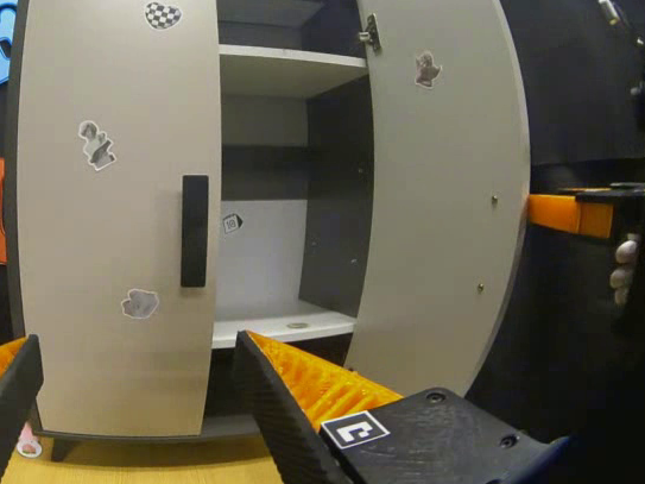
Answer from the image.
Question: whether the spot at pixel 253,383 is farther from the viewer than the spot at pixel 80,374
True or false?
Answer: False

Question: Which of these is closer to the viewer: the spot at pixel 171,277 or the spot at pixel 336,0?
Answer: The spot at pixel 171,277

Question: Please determine how far apart the spot at pixel 314,376 and the spot at pixel 171,277 are. A rough figure will do. Don't use digits.
Answer: Thirty-eight centimetres

Question: Please tell me the depth of the spot at pixel 99,331 as seen from the camera. A rough figure will do. Don't use digits.
Answer: Forty-three centimetres

Question: Can you tell how far the spot at pixel 314,376 is from the camera? A rough figure will do. Don't use digits.
Answer: Thirteen centimetres

Question: I'd like the distance from the camera to the spot at pixel 296,55. A rough figure will do. Don't use digits.
Answer: Forty-seven centimetres

Question: how far the spot at pixel 99,331 from the spot at pixel 336,0
A rough figure will do. Don't use digits.
Answer: Seventy centimetres

Question: In three-dimensional space, how far apart are the spot at pixel 80,374 and the spot at pixel 253,383? A rough figure will do. Don't use digits.
Answer: Forty-five centimetres

